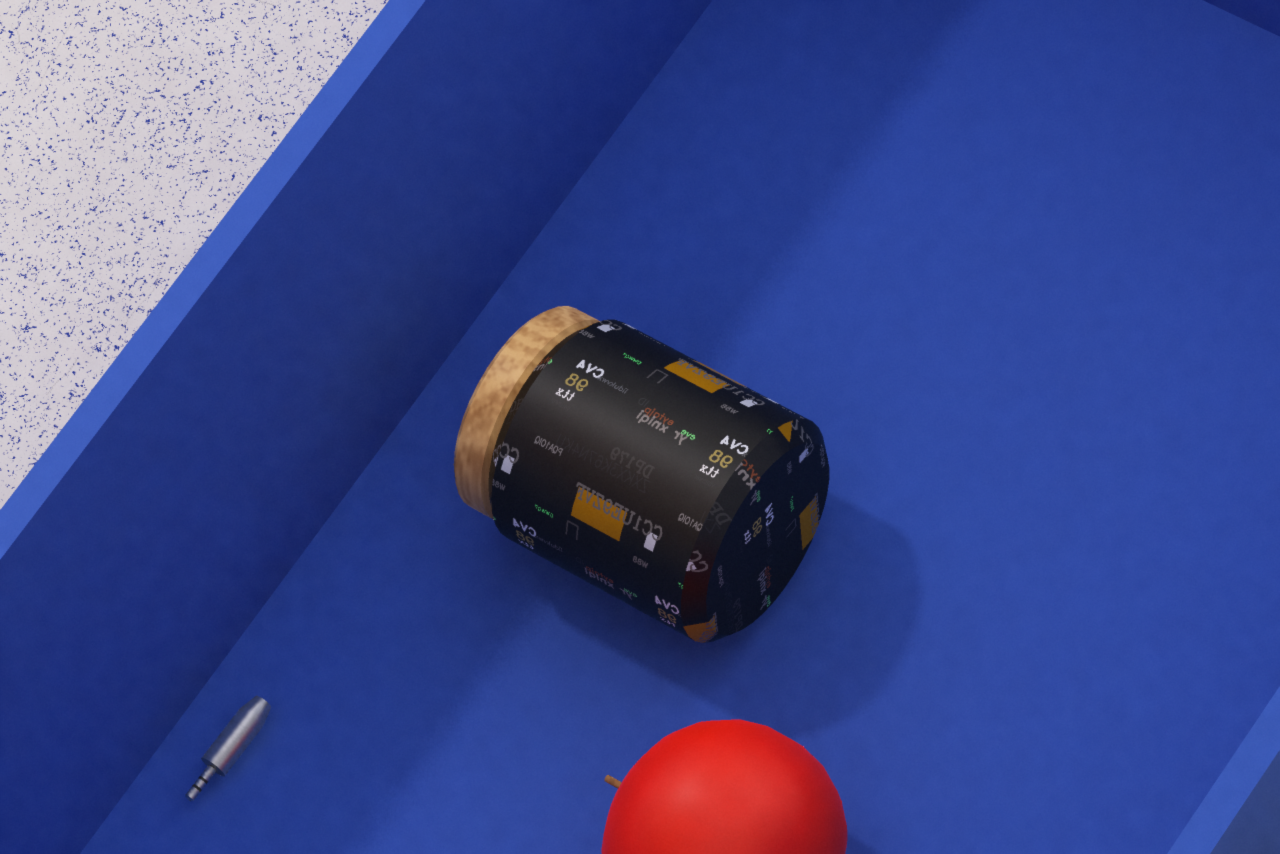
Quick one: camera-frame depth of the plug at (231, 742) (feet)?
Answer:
6.5
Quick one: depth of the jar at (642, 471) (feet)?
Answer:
6.3
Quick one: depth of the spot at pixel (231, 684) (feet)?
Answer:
6.6
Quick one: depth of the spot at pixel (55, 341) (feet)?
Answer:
6.9
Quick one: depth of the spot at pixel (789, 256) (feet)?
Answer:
6.7
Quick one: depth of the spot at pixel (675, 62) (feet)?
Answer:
6.9
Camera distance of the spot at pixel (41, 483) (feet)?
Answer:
6.1
